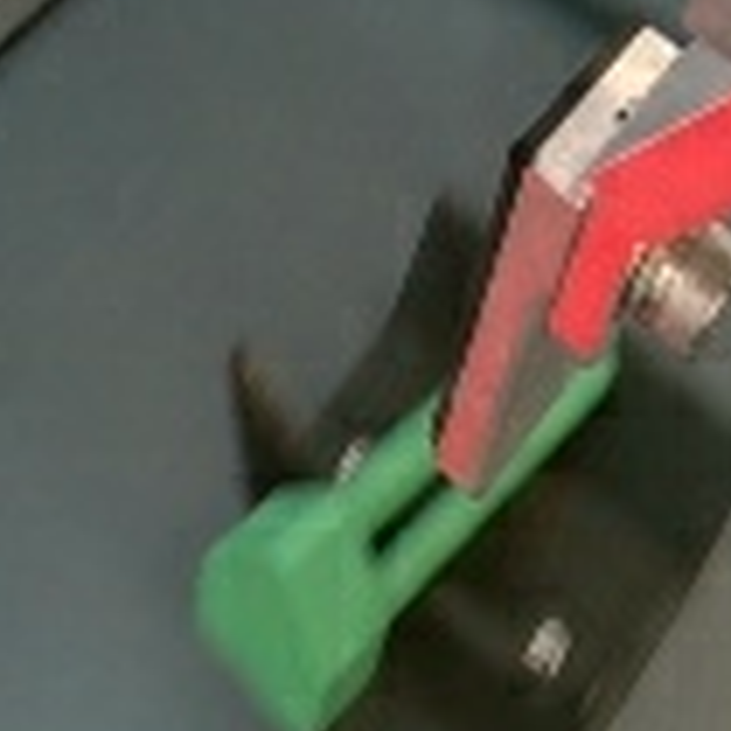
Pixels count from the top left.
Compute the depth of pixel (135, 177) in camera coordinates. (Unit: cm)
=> Pixel (135, 177) lies at roughly 44.5 centimeters from the camera.
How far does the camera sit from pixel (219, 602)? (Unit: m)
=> Pixel (219, 602) is at a depth of 0.274 meters.
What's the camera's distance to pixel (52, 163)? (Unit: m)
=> The camera sees pixel (52, 163) at a depth of 0.448 meters.
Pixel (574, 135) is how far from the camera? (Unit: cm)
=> Looking through the camera, pixel (574, 135) is about 10.9 centimeters away.
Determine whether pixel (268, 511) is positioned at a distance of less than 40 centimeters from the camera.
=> Yes.
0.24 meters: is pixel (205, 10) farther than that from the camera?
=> Yes.
